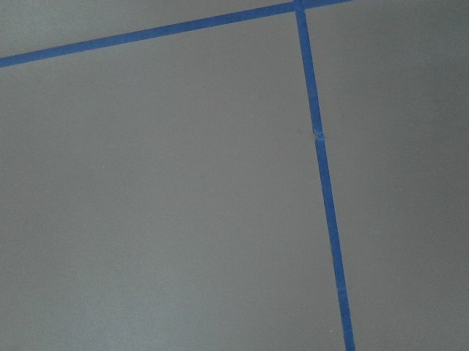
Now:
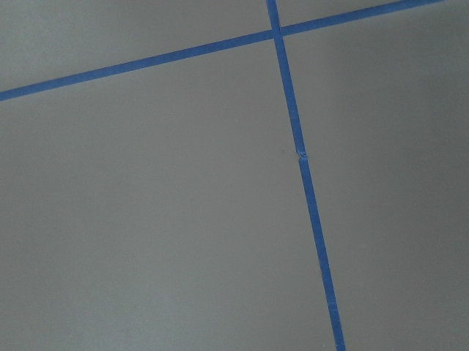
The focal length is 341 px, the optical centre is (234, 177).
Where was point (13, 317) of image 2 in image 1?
[15, 290]
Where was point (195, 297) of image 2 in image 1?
[202, 277]
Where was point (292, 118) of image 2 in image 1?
[311, 97]
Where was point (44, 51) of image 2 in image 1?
[53, 15]
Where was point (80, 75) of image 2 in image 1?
[91, 42]
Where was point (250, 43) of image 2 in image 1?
[270, 15]
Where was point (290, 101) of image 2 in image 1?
[309, 78]
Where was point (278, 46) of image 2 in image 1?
[300, 19]
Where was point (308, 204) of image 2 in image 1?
[323, 186]
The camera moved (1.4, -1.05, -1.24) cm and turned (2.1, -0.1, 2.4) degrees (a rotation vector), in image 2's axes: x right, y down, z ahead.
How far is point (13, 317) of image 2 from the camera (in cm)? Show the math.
Same point in image 1: (15, 290)
Lens distortion: small
With the camera's turn undone = (15, 290) rotated by (-2.1, 0.1, -2.4) degrees = (18, 313)
Shift in x = 18 − 13 = 5 px, too small to triangulate
Estimated depth ≈ 39.8 cm
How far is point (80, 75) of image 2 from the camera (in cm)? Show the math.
Same point in image 1: (91, 42)
Lens distortion: small
With the camera's turn undone = (91, 42) rotated by (-2.1, 0.1, -2.4) degrees = (88, 62)
Shift in y = 62 − 75 = -13 px
Pixels from centre = 62 − 177 = -115 px
Depth = (focal length × move down − pixels from centre × move ahead) / shift = (341 × (-1.05) − (-115) × (-1.24)) / (-13) = (-358.05 − 142.6) / (-13) = -500.65 / (-13) = 38.5 cm
